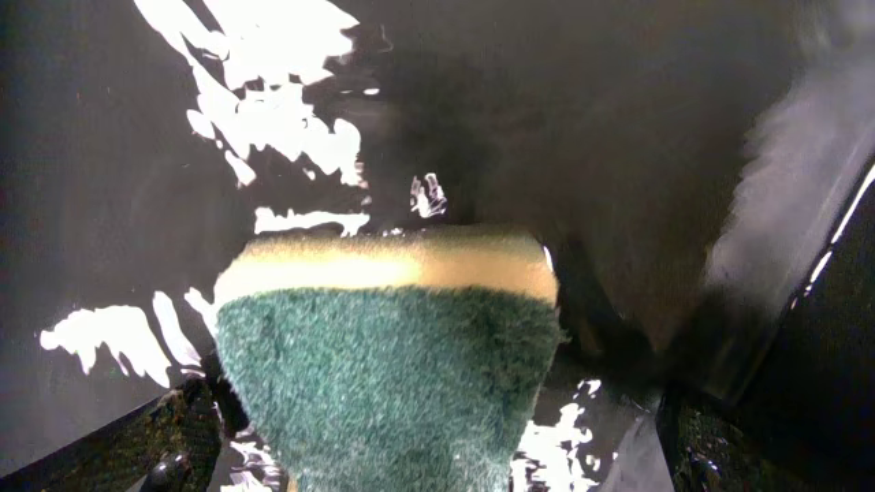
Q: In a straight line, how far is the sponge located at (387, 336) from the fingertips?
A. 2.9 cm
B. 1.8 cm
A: A. 2.9 cm
